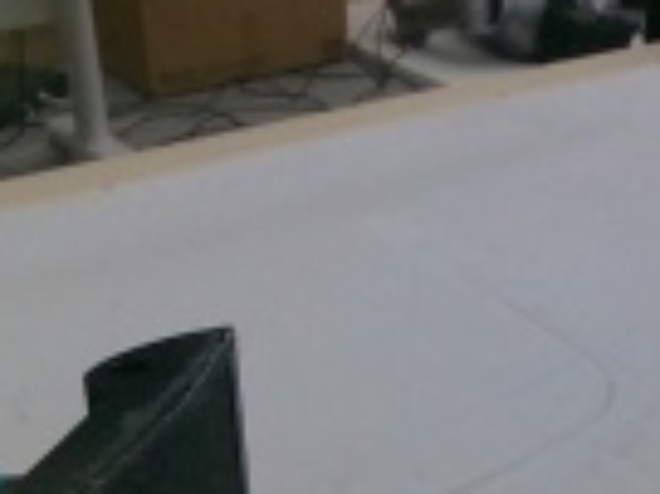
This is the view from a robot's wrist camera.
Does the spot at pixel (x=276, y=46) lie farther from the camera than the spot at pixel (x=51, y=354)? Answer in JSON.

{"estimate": true}

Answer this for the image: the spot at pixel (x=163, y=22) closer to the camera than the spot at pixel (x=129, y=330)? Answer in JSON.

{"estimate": false}

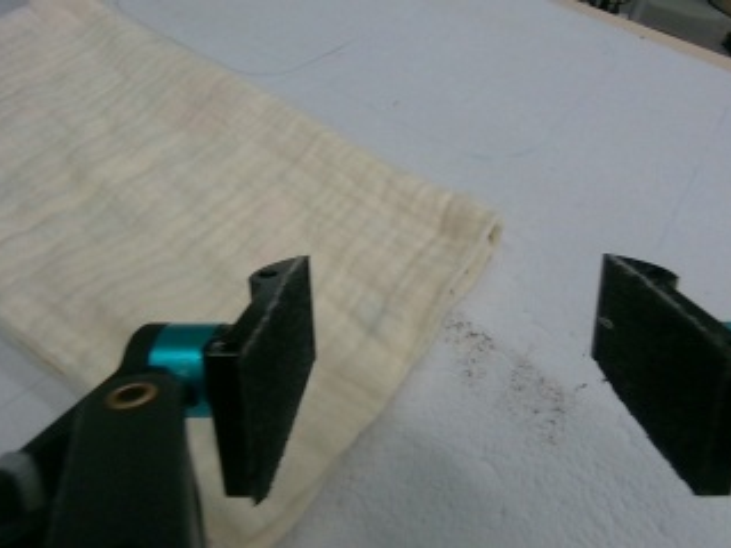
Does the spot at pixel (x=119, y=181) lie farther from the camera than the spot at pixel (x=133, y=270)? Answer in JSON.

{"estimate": true}

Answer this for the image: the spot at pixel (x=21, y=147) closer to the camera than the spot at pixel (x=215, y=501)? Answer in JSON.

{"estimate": false}

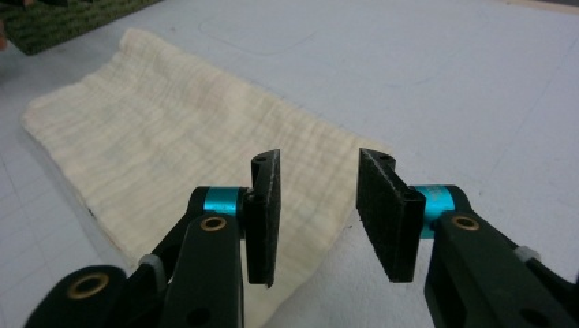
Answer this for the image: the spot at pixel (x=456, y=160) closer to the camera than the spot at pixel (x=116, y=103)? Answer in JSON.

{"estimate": true}

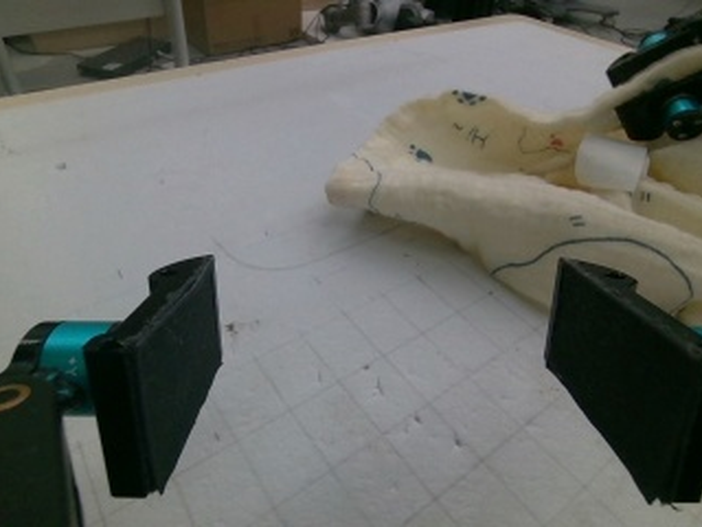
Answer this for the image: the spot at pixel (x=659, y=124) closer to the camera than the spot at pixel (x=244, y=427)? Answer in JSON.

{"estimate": false}

